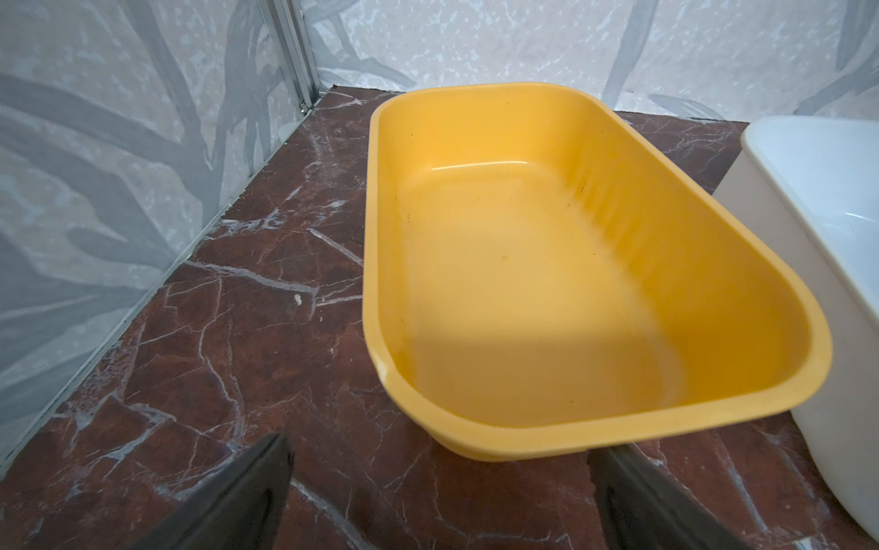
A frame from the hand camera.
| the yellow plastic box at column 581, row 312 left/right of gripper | right |
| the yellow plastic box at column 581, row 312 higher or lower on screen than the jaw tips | higher |
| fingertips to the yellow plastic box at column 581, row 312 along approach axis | 10 cm |
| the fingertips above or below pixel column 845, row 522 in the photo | above |
